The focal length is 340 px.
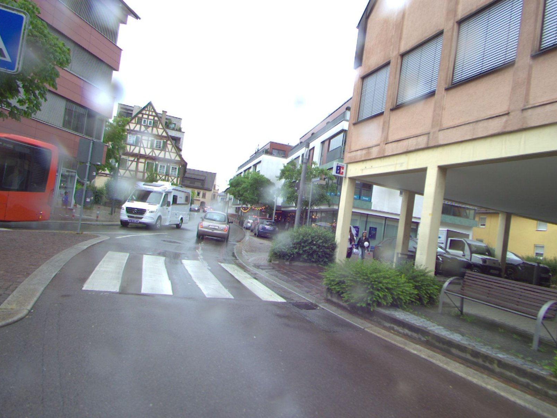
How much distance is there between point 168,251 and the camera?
11276 millimetres

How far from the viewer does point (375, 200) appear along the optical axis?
28.1 meters

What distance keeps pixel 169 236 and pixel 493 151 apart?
1439 centimetres

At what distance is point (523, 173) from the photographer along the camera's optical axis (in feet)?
24.7

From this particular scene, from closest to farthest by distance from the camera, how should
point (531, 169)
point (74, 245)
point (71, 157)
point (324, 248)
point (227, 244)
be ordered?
point (531, 169)
point (74, 245)
point (324, 248)
point (227, 244)
point (71, 157)

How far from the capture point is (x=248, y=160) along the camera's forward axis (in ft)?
193

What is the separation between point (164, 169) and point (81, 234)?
34980mm

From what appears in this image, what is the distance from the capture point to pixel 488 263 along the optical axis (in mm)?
13191

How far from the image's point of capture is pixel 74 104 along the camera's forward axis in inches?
791

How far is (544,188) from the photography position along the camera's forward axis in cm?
869

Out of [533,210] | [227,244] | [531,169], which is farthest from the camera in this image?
[227,244]

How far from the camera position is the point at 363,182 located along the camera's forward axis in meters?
12.2

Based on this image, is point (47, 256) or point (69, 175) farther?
point (69, 175)

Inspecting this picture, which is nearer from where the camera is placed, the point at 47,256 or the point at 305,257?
the point at 47,256

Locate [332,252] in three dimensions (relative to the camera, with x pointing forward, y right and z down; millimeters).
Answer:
(11756, 1865, 1433)

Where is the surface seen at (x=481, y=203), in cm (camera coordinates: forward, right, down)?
(1322, 802, -19)

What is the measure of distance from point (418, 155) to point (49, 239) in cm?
1031

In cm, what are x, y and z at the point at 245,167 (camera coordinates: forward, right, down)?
(5996, -562, -690)

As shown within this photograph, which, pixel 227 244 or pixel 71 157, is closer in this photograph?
pixel 227 244

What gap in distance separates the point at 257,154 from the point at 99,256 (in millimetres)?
44736

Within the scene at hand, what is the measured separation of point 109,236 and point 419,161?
35.8 ft

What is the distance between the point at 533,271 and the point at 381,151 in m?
10.1

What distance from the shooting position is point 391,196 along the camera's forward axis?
28.4 metres
